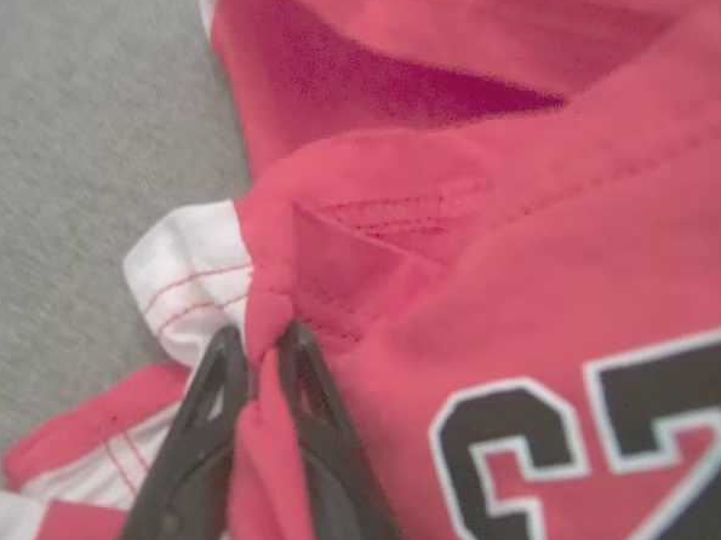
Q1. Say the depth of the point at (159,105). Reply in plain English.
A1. The distance from the camera to the point at (159,105) is 140 mm.

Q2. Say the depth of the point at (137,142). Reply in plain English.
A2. The distance from the camera to the point at (137,142) is 134 mm.

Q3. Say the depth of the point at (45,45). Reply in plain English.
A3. The distance from the camera to the point at (45,45) is 147 mm.

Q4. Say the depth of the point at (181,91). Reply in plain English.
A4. The distance from the camera to the point at (181,91) is 144 mm.

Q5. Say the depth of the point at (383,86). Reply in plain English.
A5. The distance from the camera to the point at (383,86) is 135 mm.

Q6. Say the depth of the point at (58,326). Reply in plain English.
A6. The distance from the camera to the point at (58,326) is 110 mm.

